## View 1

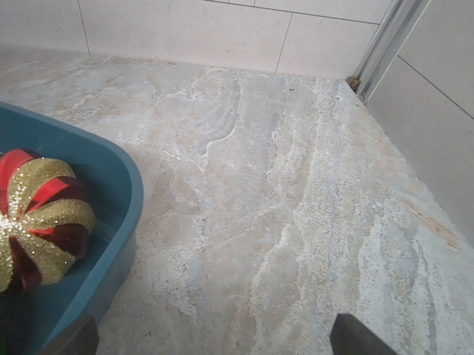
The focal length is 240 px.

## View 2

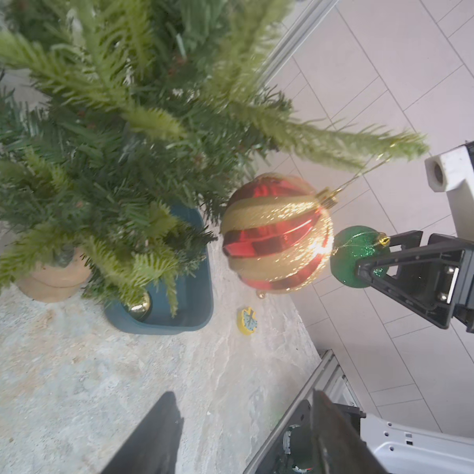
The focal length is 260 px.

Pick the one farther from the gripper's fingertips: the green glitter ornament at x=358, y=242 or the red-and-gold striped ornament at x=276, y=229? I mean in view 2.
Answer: green glitter ornament
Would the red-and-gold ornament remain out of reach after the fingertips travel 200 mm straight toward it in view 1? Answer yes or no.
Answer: no
